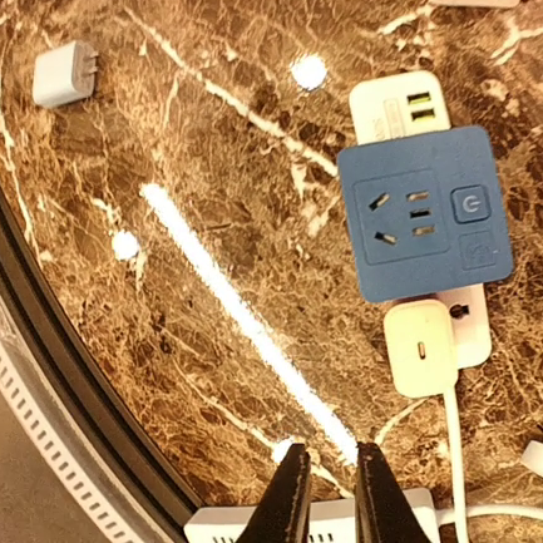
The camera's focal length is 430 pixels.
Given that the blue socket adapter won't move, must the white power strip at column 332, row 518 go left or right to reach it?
right

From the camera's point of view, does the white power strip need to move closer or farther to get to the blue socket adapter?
farther

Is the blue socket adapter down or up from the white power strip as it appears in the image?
up

